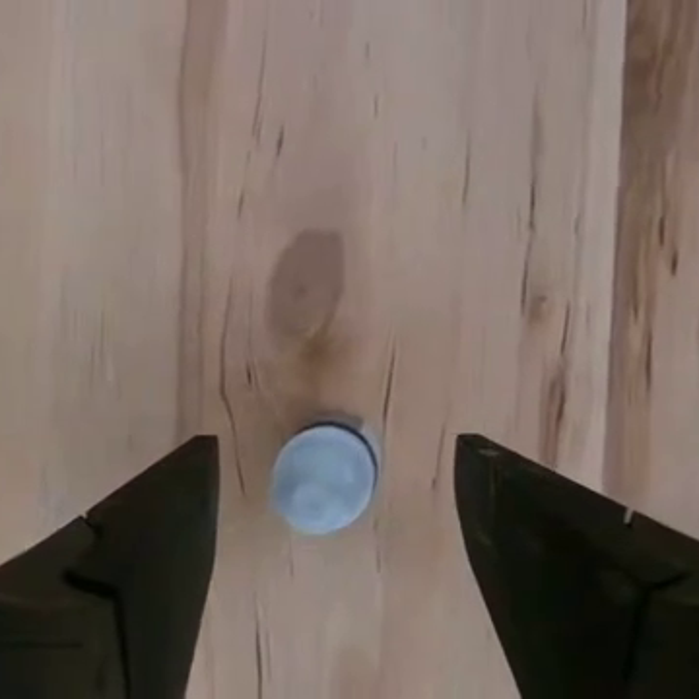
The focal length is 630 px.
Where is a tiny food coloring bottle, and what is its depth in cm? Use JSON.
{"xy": [327, 476], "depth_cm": 10.7}
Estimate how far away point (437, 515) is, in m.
0.138
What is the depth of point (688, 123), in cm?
13.2
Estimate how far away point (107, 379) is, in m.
0.151
